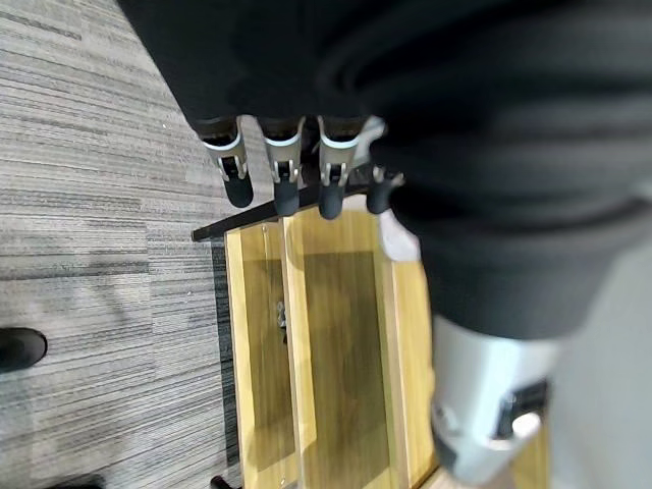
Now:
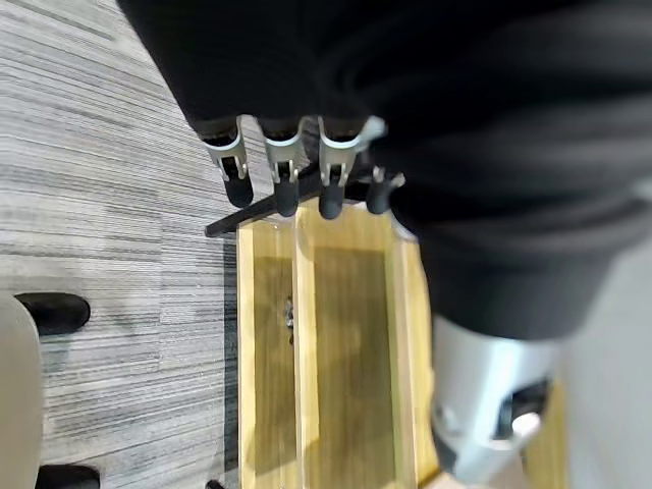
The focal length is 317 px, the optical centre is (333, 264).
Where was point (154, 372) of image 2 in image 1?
[151, 382]
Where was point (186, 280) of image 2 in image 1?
[176, 288]
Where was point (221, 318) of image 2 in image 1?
[214, 322]
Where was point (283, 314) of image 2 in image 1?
[276, 315]
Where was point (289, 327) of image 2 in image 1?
[282, 328]
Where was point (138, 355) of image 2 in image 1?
[133, 367]
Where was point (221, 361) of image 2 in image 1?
[217, 363]
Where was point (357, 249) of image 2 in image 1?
[345, 250]
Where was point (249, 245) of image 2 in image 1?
[237, 249]
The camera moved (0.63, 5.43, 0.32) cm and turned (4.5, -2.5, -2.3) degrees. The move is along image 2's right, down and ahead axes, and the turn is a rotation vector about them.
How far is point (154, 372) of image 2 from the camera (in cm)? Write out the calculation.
Match in image 1: (151, 382)
Lens distortion: small
Without the rotation = (151, 382) rotated by (-4.5, 2.5, 2.3) degrees = (158, 401)
Disparity in y = 401 - 372 = 29 px
Pixels from centre = 401 - 264 = 137 px
Depth = (focal length * move down - pixels from centre * move ahead) / disparity = (317 * 5.43 - 137 * 0.32) / 29 = (1721.31 - 43.84) / 29 = 1677.47 / 29 = 57.8 cm
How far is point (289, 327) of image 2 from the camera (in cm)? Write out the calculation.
Match in image 1: (282, 328)
Lens distortion: small
Without the rotation = (282, 328) rotated by (-4.5, 2.5, 2.3) degrees = (292, 352)
Disparity in y = 352 - 327 = 25 px
Pixels from centre = 352 - 264 = 88 px
Depth = (focal length * move down - pixels from centre * move ahead) / disparity = (317 * 5.43 - 88 * 0.32) / 25 = (1721.31 - 28.16) / 25 = 1693.15 / 25 = 67.7 cm
